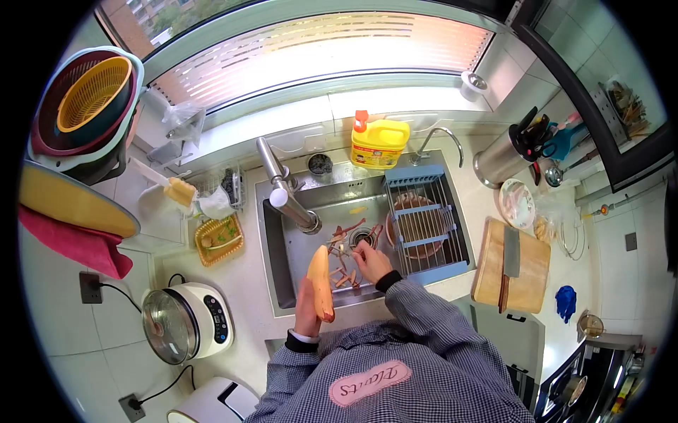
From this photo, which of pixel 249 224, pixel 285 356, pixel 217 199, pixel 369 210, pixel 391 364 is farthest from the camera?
pixel 369 210

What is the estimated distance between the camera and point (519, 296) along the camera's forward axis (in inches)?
23.40

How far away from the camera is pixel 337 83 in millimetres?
585

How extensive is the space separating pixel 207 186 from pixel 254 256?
12.10 inches

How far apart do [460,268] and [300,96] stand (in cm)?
74.8

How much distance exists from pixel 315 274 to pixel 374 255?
155 mm

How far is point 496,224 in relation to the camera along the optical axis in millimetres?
640

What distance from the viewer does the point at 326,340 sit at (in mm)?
501

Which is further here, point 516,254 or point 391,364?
point 516,254

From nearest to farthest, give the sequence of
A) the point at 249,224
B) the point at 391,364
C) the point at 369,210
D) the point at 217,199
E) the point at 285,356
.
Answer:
the point at 391,364, the point at 285,356, the point at 217,199, the point at 249,224, the point at 369,210

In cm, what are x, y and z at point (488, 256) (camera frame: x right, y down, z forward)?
(46.0, 11.1, 61.5)

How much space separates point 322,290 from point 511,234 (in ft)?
2.379

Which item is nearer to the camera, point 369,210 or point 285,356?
point 285,356

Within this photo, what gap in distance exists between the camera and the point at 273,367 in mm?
366

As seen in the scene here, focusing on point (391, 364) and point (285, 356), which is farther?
point (285, 356)

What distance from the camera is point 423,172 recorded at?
0.711 metres

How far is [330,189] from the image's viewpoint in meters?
0.767

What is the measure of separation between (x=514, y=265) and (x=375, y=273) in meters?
0.622

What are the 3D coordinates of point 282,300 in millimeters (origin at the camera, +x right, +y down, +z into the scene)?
(-212, 243, 623)

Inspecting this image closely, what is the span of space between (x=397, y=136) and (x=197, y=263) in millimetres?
733

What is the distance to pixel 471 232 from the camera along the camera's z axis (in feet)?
2.157

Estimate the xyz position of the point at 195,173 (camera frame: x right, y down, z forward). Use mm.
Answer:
(-553, -177, 613)

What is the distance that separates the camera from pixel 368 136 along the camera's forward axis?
1.686 feet
